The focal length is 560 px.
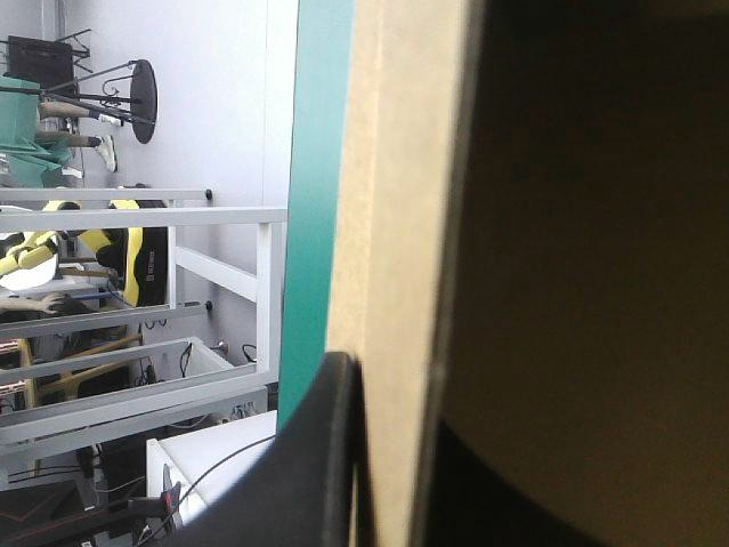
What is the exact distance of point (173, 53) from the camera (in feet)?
10.701

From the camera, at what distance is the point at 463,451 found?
0.264 feet

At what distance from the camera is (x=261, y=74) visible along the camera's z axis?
253.9cm

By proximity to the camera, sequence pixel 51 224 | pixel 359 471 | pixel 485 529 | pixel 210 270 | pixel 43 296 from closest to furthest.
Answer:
pixel 485 529 < pixel 359 471 < pixel 51 224 < pixel 210 270 < pixel 43 296

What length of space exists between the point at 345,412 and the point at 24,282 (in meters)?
4.391

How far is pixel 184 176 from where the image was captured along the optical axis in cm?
333.9

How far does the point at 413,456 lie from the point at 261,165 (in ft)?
8.714

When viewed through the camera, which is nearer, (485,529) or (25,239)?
(485,529)

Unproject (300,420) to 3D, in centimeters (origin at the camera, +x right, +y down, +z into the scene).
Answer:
(-1.0, 2.3, 8.9)

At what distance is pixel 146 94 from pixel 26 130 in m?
1.014

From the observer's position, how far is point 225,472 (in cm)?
170.2

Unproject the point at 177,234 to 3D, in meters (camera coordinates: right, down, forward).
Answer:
(-1.147, -0.239, 3.454)

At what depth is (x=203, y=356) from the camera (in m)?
3.142

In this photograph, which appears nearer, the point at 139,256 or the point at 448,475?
the point at 448,475

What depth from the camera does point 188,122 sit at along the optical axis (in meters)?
3.205

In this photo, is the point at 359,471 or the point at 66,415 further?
the point at 66,415

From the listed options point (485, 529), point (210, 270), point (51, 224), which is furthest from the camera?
point (210, 270)

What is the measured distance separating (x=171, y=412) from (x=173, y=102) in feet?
6.406

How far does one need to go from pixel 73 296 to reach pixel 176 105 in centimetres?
178.3

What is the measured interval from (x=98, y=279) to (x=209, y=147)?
1.880 metres

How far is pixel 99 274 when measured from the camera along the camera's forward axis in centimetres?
421.6

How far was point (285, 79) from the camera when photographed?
239.7 centimetres

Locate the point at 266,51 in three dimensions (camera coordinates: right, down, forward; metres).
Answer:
(-0.440, -0.995, 2.492)
